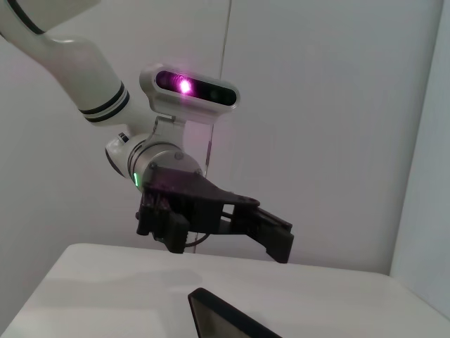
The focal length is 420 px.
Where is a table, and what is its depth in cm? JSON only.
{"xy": [337, 303], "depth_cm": 65.4}
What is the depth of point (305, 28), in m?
0.717
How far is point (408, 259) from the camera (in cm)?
75.1
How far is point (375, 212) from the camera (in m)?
0.800
